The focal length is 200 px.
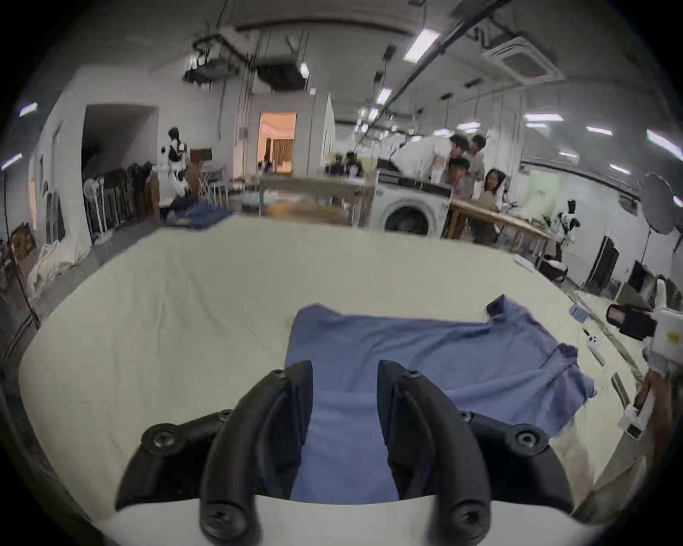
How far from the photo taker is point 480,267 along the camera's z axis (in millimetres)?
713

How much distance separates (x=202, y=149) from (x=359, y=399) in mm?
5700

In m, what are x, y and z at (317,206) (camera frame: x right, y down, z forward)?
(-0.238, -0.653, 1.883)

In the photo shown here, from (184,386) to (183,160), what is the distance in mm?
3822

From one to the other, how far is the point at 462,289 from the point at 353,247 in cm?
38.9

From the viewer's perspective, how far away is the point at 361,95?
5.760 m

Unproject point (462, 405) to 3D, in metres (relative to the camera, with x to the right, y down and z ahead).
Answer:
(0.177, 0.193, 0.220)

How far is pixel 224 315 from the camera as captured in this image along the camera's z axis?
0.326 meters

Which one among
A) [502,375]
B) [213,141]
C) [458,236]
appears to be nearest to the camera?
[502,375]

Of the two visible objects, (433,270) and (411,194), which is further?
(411,194)

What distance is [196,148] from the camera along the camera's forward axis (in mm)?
3583

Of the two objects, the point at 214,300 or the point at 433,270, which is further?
the point at 433,270

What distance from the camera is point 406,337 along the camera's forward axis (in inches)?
12.91

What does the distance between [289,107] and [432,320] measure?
21.664 feet

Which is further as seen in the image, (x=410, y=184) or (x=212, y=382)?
(x=410, y=184)

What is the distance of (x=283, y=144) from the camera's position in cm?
514.5

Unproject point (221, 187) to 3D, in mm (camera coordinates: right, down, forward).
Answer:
(-2416, -1744, 3377)

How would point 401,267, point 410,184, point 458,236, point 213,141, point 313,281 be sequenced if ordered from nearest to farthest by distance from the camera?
1. point 313,281
2. point 401,267
3. point 410,184
4. point 458,236
5. point 213,141

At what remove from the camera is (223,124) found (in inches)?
155.08

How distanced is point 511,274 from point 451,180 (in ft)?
5.714

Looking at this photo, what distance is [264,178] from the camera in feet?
4.144

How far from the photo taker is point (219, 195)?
3.550m

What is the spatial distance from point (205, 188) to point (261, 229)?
3907 mm
